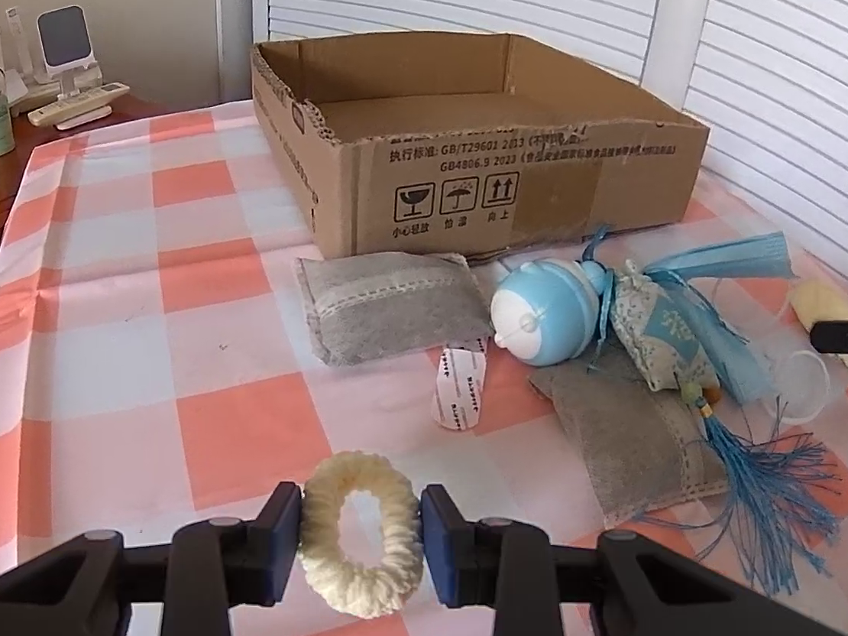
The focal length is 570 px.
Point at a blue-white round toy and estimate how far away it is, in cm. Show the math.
Position in the image: (545, 308)
Endpoints: (548, 365), (550, 259)
Span in the image = √((550 - 548)² + (365 - 259)²) = 106 px
True span ≈ 4.4 cm
Depth = focal length × true span / span in the image = 570 × 4.4 / 106 = 23.7 cm
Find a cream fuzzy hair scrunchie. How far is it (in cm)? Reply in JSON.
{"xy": [362, 591], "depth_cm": 13.2}
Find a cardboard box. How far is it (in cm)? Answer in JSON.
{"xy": [405, 139], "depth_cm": 23.6}
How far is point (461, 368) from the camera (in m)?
0.243
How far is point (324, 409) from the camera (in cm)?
23.0
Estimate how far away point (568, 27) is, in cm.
54.4
